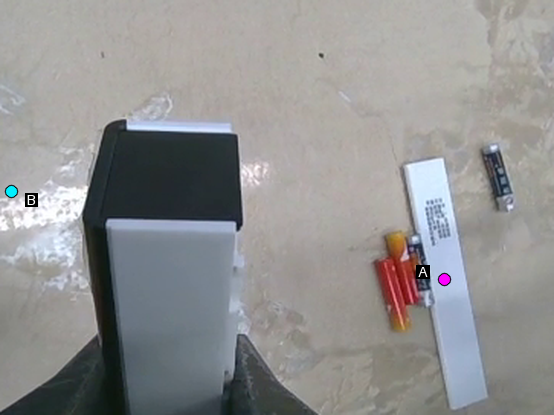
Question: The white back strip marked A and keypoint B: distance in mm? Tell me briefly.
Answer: Best guess: 251 millimeters.

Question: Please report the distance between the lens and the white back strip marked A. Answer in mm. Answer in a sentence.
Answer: The white back strip marked A sits about 369 millimeters away.

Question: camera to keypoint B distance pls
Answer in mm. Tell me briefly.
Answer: About 270 millimeters from the camera.

